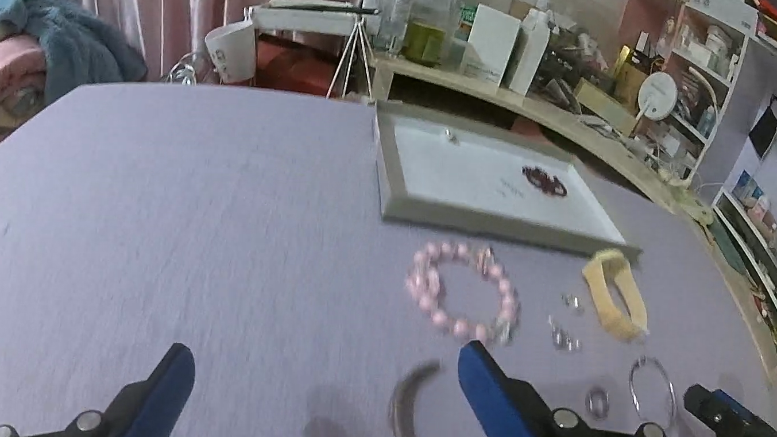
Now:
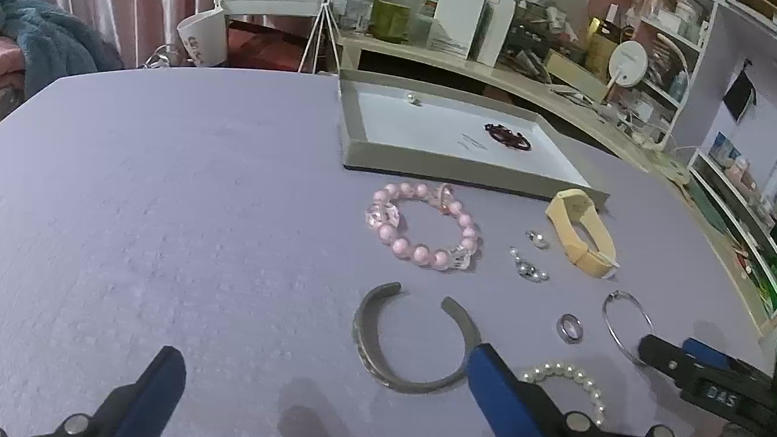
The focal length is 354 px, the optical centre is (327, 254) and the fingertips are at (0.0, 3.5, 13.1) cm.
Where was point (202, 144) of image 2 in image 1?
[229, 184]
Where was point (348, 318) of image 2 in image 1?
[384, 400]
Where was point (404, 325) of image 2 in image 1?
[440, 407]
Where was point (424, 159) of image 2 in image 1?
[464, 213]
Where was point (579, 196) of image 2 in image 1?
[617, 258]
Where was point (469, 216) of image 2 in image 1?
[509, 282]
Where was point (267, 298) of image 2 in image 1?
[299, 373]
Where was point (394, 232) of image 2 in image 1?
[433, 301]
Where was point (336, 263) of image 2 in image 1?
[373, 337]
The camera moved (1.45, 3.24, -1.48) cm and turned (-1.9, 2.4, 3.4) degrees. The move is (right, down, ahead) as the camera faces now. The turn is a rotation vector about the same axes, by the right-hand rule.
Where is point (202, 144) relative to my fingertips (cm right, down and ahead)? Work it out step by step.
Same point in image 1: (229, 184)
Lens distortion: too large to triangulate
Estimated depth ≈ 28.2 cm
Right of the camera ≈ -10.9 cm
Down from the camera ≈ -9.5 cm
Offset = (right, down, depth) − fingertips = (-10.9, -9.5, 28.2) − (0.0, 3.5, 13.1) = (-10.9, -13.0, 15.1) cm
Would closing now pinch that exact spot? no
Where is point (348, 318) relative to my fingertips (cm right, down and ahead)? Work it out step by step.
Same point in image 1: (384, 400)
Lens distortion: too large to triangulate
Estimated depth ≈ 18.6 cm
Right of the camera = (x − centre x) × depth ÷ focal length = (348 − 327) × 18.6 ÷ 354 = 1.1 cm
Down from the camera = (y − centre y) × depth ÷ focal length = (318 − 254) × 18.6 ÷ 354 = 3.4 cm
Offset = (right, down, depth) − fingertips = (1.1, 3.4, 18.6) − (0.0, 3.5, 13.1) = (1.1, -0.1, 5.5) cm
Would closing now pinch that exact spot? no
